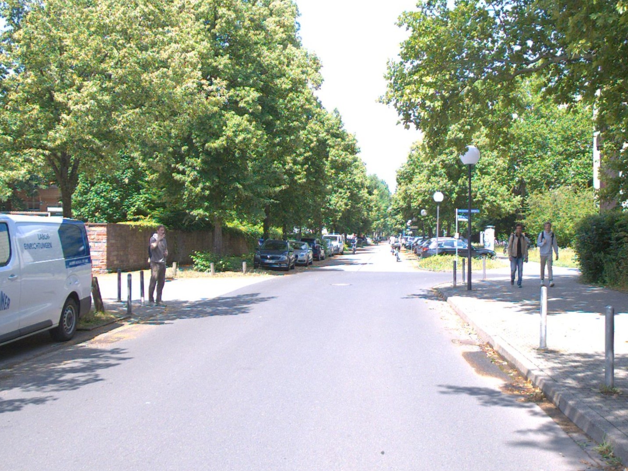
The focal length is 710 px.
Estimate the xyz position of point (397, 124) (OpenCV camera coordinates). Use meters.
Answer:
(1.95, -2.46, 16.37)

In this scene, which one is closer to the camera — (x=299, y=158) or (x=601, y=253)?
(x=601, y=253)

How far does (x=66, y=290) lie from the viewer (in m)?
11.3

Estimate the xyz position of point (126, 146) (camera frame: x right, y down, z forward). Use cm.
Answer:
(-365, -166, 1403)

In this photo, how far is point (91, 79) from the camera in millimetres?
13481

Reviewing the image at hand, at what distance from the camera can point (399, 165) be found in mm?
51028

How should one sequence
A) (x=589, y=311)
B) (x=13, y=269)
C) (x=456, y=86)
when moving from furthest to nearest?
1. (x=456, y=86)
2. (x=589, y=311)
3. (x=13, y=269)

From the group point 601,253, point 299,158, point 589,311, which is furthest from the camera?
point 299,158

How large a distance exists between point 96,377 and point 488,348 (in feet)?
17.7

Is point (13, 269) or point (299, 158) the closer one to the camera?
point (13, 269)

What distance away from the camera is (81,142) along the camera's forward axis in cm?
1166

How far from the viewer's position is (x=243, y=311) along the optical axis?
15.3 m

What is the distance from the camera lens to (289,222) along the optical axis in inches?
1698

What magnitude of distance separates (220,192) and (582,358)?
957 inches

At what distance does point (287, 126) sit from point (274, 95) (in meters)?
1.61

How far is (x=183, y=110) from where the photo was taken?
51.9 feet

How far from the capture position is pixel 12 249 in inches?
381

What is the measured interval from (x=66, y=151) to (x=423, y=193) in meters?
35.7

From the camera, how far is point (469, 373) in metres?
8.33

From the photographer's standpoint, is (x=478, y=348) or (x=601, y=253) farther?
(x=601, y=253)

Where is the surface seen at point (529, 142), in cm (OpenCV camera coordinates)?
(2100, -870, 6806)

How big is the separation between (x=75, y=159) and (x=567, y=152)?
212 ft

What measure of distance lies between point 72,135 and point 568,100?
1157 cm
